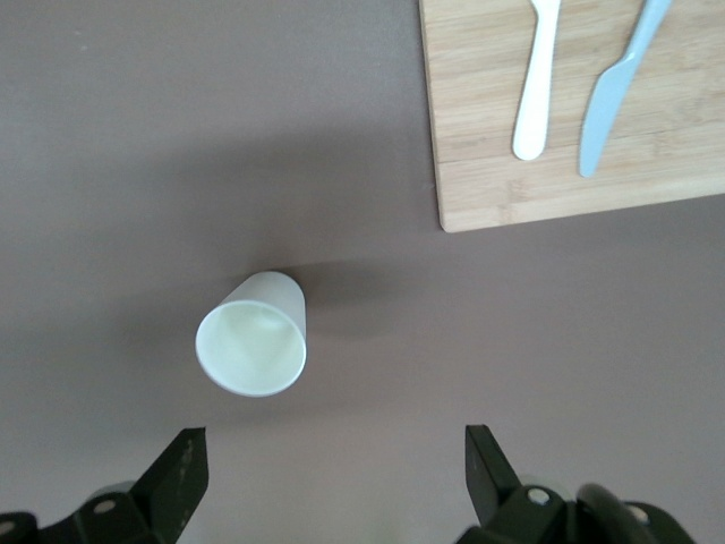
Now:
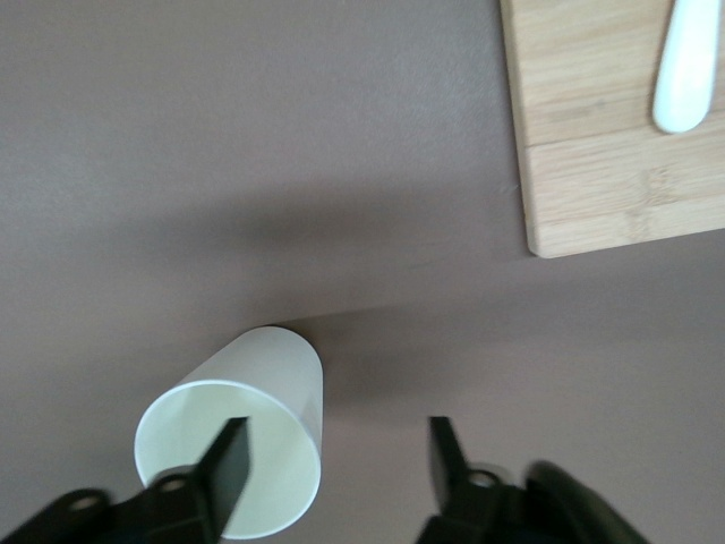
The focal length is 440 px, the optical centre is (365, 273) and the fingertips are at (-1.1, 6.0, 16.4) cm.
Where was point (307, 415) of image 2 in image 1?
[298, 322]
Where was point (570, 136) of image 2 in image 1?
[464, 158]
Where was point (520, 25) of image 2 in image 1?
[435, 88]
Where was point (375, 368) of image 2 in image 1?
[340, 301]
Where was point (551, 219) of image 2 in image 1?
[452, 208]
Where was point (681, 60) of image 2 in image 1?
[528, 117]
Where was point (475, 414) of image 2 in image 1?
[405, 332]
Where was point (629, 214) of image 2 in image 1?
[499, 207]
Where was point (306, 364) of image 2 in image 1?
[296, 294]
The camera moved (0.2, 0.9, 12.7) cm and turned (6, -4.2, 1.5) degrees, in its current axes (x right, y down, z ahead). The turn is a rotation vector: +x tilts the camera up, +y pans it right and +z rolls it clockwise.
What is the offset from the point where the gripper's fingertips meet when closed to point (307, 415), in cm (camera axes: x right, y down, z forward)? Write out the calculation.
Same point in image 1: (298, 322)
Lens distortion: small
With the camera's turn undone = (298, 322) rotated by (-6, 4.2, -1.5) degrees = (332, 370)
Disparity in y = 370 − 415 = -45 px
Pixels from centre = 370 − 273 = 97 px
Depth = (focal length × move down − pixels from centre × move ahead) / disparity = (440 × 0.9 − 97 × 12.7) / (-45) = (396 − 1231.9) / (-45) = -835.9 / (-45) = 18.6 cm
Right of the camera = (x − centre x) × depth / focal length = (307 − 365) × 18.6 / 440 = -2.5 cm
Down from the camera = (y − centre y) × depth / focal length = (415 − 273) × 18.6 / 440 = 6.0 cm
From the fingertips = (right, down, depth) − fingertips = (-2.5, 6.0, 18.6) − (-1.1, 6.0, 16.4) = (-1.4, 0.0, 2.2) cm
Would closing now pinch that exact spot? no
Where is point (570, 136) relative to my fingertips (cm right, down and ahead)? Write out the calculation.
Same point in image 1: (464, 158)
Lens distortion: small
With the camera's turn undone = (464, 158) rotated by (-6, 4.2, -1.5) degrees = (493, 201)
Disparity in x = 493 − 570 = -77 px
Pixels from centre = 493 − 365 = 128 px
Depth = (focal length × move right − pixels from centre × move ahead) / disparity = (440 × 0.2 − 128 × 12.7) / (-77) = (88 − 1625.6) / (-77) = -1537.6 / (-77) = 20.0 cm
Right of the camera = (x − centre x) × depth / focal length = (570 − 365) × 20.0 / 440 = 9.3 cm
Down from the camera = (y − centre y) × depth / focal length = (136 − 273) × 20.0 / 440 = -6.2 cm
From the fingertips = (right, down, depth) − fingertips = (9.3, -6.2, 20.0) − (-1.1, 6.0, 16.4) = (10.4, -12.2, 3.6) cm
Would closing now pinch that exact spot? no
